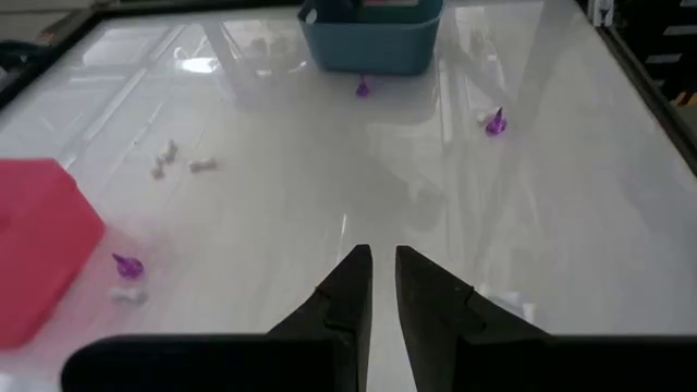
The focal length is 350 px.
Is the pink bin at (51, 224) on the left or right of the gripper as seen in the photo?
Going by the photo, left.
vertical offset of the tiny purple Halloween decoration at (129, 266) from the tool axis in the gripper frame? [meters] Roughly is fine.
It's 0.08 m down.
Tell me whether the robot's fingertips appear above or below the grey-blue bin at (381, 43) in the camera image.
In the camera image, the robot's fingertips are below the grey-blue bin at (381, 43).
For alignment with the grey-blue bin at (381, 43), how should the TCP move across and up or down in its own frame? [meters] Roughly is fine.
It's 0.02 m right and 0.08 m up in the gripper's frame.
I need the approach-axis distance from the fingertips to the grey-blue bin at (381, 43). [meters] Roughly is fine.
About 0.29 m.
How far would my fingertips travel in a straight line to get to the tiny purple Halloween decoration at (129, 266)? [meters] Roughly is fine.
It measures 0.24 m.
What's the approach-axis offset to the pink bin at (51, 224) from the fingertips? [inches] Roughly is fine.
About 5 in.
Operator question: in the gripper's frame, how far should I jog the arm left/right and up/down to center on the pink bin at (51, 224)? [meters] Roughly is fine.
In the tool frame, pointing the fingers straight at the pink bin at (51, 224) calls for a shift of 0.22 m left and 0.05 m down.
